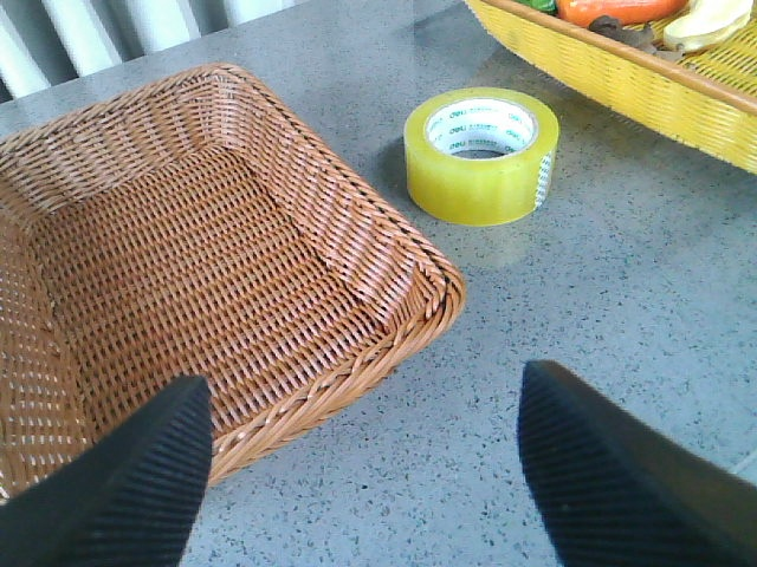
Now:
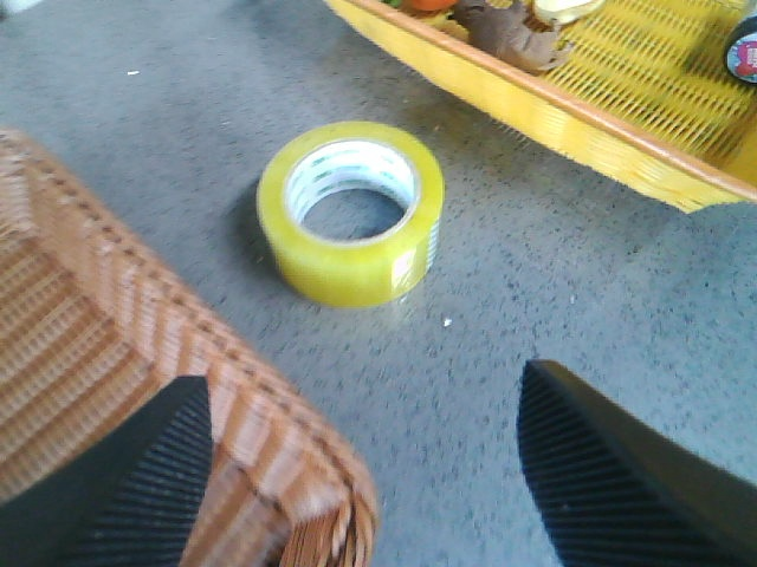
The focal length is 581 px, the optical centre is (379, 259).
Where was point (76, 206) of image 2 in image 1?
[274, 108]
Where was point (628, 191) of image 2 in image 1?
[734, 171]
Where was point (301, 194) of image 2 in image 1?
[437, 138]
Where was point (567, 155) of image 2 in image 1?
[677, 138]
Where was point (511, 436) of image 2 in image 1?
[592, 331]
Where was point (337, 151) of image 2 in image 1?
[473, 107]
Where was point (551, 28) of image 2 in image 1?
[676, 50]
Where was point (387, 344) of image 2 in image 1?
[491, 253]
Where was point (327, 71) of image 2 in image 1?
[472, 73]
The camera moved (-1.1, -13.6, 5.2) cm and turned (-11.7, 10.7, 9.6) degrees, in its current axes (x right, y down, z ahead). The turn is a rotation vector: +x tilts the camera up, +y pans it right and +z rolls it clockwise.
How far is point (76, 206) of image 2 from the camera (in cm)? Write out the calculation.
Match in image 1: (274, 108)
Lens distortion: small
Corrected for the turn = (274, 108) rotated by (11.7, -10.7, -9.6) degrees = (105, -8)
Disparity in y = -8 − 206 = -214 px
Pixels from centre = -8 − 259 = -267 px
Depth = (focal length × move down − pixels from centre × move ahead) ÷ disparity = (581 × (-13.6) − (-267) × 5.2) ÷ (-214) = (-7901.6 − (-1388.4)) ÷ (-214) = -6513.2 ÷ (-214) = 30.4 cm
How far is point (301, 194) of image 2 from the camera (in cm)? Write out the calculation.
Match in image 1: (437, 138)
Lens distortion: small
Corrected for the turn = (437, 138) rotated by (11.7, -10.7, -9.6) degrees = (296, 7)
Disparity in y = 7 − 194 = -187 px
Pixels from centre = 7 − 259 = -252 px
Depth = (focal length × move down − pixels from centre × move ahead) ÷ disparity = (581 × (-13.6) − (-252) × 5.2) ÷ (-187) = (-7901.6 − (-1310.4)) ÷ (-187) = -6591.2 ÷ (-187) = 35.2 cm
